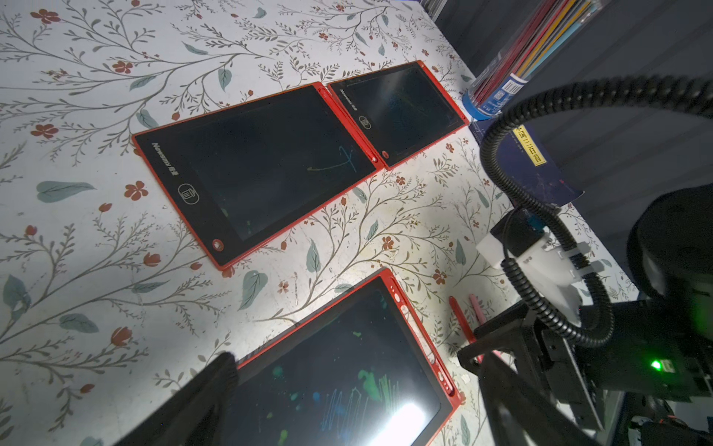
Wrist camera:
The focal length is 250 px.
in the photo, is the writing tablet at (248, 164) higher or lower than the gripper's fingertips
higher
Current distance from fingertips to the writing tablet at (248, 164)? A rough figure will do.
22 cm
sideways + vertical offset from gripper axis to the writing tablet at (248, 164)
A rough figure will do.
11 cm left / 2 cm up
